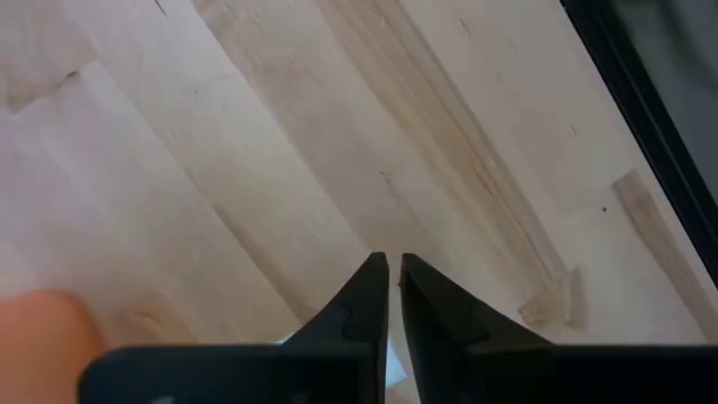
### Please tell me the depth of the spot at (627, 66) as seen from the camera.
Looks like 17.8 cm.

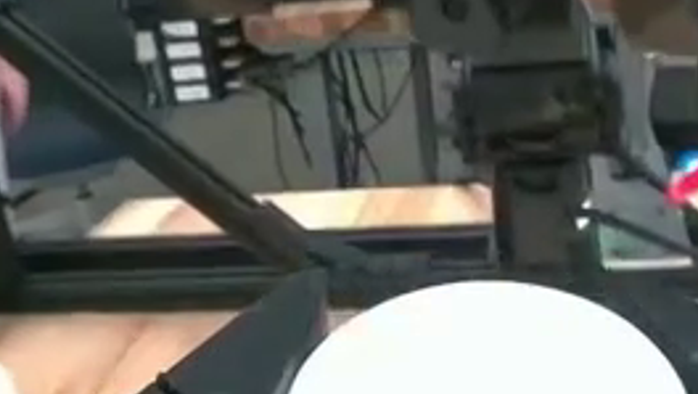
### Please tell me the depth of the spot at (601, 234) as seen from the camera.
Looks like 48.5 cm.

